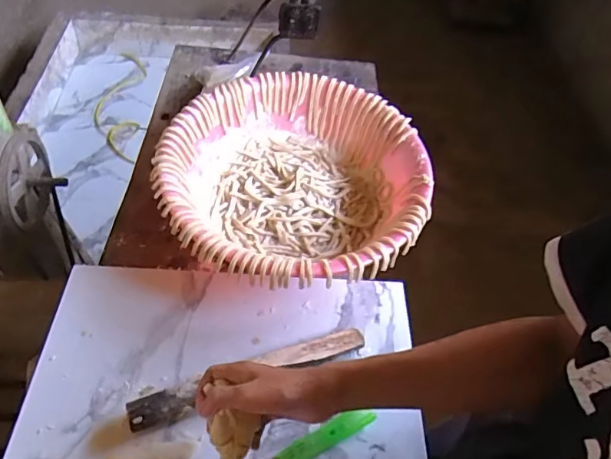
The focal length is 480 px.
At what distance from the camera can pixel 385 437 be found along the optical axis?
635 millimetres

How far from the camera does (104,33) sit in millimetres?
2295

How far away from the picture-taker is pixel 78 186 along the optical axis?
1809 millimetres

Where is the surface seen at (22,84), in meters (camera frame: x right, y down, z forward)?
(-1.256, -0.645, 2.065)

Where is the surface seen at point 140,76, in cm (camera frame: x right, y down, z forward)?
(-83.7, -78.0, 236.8)

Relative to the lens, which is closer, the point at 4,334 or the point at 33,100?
the point at 4,334

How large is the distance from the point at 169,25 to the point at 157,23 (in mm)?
62

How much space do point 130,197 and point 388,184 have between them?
44.1 cm

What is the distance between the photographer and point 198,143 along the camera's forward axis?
79.5 cm

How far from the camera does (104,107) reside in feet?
7.099

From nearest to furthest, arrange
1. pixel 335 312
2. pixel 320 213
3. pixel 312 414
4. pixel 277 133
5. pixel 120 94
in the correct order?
pixel 312 414 < pixel 335 312 < pixel 320 213 < pixel 277 133 < pixel 120 94

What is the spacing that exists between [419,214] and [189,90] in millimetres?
578

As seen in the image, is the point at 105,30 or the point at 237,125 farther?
the point at 105,30

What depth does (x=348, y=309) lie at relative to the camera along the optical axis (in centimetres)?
72.4

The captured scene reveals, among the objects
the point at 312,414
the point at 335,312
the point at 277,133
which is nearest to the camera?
the point at 312,414

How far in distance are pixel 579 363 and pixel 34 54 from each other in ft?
7.954

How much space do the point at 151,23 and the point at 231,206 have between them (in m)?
1.868

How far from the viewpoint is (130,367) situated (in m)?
0.649

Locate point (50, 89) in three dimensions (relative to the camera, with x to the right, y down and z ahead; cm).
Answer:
(-111.8, -61.6, 204.2)

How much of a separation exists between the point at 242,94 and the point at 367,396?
0.575 meters

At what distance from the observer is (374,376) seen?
0.470 m

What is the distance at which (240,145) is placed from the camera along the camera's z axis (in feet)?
2.894
